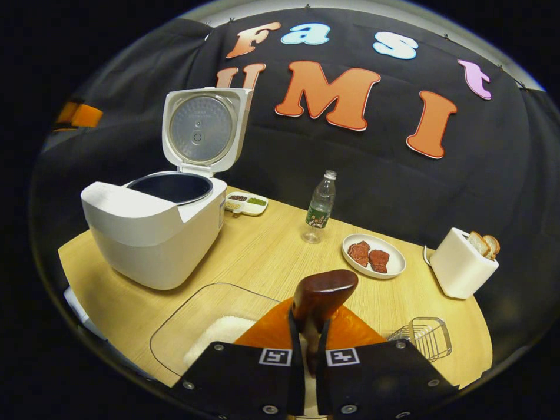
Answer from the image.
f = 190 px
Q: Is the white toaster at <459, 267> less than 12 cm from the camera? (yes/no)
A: No.
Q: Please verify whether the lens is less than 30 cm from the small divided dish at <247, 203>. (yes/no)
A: No.
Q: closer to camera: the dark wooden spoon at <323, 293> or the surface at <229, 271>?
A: The dark wooden spoon at <323, 293>.
